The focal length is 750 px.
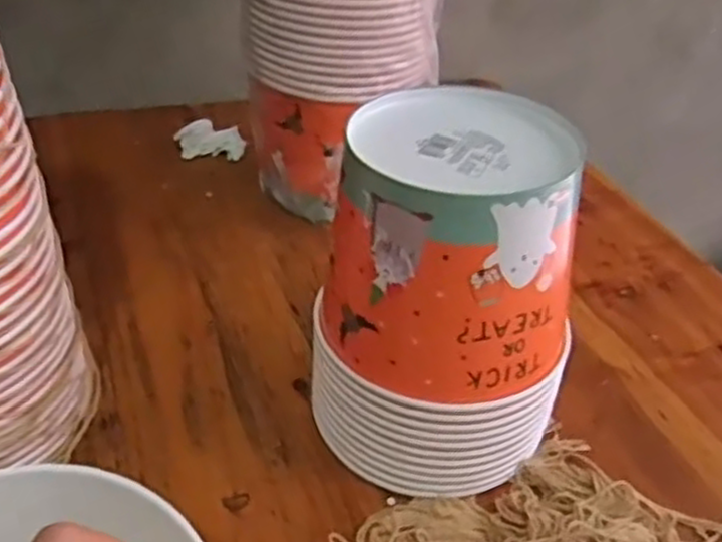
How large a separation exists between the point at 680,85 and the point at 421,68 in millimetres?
683

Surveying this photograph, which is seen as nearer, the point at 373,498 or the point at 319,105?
the point at 373,498

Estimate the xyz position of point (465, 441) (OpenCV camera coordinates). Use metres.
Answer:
(0.063, 0.102, 0.455)

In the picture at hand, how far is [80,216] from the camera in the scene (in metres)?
0.70

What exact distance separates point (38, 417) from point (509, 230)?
1.021 ft

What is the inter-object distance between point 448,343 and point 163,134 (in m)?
0.53

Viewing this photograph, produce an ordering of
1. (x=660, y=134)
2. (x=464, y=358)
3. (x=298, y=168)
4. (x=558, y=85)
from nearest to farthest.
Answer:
1. (x=464, y=358)
2. (x=298, y=168)
3. (x=558, y=85)
4. (x=660, y=134)

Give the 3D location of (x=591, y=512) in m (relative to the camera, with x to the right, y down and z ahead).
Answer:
(0.139, 0.146, 0.463)

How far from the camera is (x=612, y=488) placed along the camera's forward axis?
1.571 ft

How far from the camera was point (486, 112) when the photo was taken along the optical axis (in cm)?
45.8

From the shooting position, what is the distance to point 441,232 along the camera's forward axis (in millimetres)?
385

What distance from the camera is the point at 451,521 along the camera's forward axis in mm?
463

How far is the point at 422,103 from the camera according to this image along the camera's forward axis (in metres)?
0.45

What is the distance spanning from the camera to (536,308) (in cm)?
42.1

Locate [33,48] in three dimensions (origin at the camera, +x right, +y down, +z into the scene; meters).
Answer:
(-0.342, -0.232, 0.774)

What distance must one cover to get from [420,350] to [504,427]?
82 millimetres

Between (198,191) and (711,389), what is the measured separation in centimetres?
49.1

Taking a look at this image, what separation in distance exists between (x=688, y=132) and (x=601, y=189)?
19.92 inches

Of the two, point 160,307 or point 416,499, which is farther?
point 160,307

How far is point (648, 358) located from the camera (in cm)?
60.0

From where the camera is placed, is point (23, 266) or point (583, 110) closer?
point (23, 266)

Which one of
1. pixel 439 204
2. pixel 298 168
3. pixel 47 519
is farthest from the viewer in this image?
pixel 298 168

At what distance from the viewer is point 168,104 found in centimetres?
86.9
